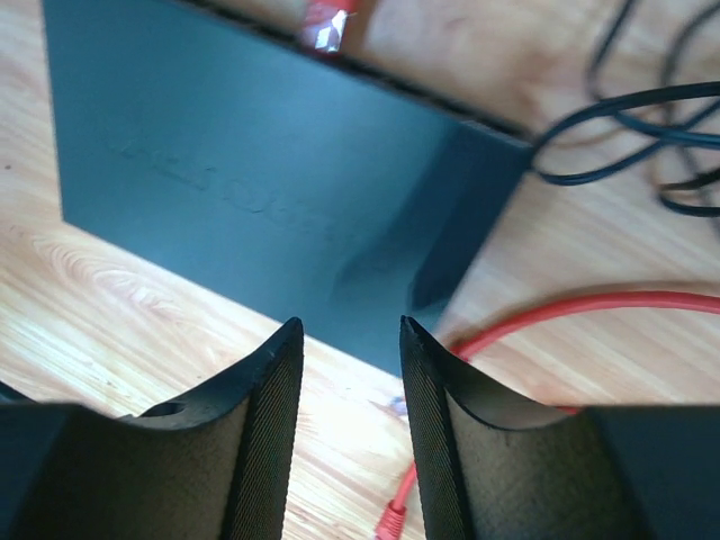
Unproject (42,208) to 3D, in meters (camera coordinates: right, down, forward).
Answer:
(-0.160, -0.030, 0.221)

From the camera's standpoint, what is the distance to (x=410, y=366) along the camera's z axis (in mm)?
121

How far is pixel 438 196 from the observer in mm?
130

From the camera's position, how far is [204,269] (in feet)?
0.57

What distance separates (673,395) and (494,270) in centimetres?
8.7

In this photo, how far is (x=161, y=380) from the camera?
268 millimetres

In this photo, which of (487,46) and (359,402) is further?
(359,402)

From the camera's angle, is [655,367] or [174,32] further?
[655,367]

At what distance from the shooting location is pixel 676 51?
0.12 m

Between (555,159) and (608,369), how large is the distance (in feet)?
0.29

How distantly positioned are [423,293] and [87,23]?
0.14 metres

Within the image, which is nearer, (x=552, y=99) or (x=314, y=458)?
(x=552, y=99)

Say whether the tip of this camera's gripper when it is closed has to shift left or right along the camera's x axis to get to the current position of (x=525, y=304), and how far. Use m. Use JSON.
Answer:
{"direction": "right", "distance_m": 0.067}

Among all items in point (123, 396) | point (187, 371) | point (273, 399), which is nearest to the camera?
point (273, 399)

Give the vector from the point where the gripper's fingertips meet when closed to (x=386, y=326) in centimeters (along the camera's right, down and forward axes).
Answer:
(1.3, 0.1, 1.2)

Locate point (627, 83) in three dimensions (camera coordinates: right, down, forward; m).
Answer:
(0.077, -0.052, 0.122)

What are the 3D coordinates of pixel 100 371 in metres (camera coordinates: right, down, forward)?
(-0.167, 0.068, 0.284)

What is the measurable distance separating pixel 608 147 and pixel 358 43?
3.30 inches

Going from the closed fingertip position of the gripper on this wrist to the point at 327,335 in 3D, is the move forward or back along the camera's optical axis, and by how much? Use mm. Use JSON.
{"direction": "forward", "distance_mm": 23}

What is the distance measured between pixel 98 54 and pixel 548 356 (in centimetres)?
19.6

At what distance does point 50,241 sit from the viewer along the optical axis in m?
0.23

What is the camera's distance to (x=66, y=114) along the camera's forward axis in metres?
0.15

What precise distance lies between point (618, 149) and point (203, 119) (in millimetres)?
130

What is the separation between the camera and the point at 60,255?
235 millimetres

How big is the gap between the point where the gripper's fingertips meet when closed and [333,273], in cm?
2.0

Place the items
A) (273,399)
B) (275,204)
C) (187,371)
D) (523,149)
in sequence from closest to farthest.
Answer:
1. (273,399)
2. (523,149)
3. (275,204)
4. (187,371)

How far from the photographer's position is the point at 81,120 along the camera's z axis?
15.3 cm
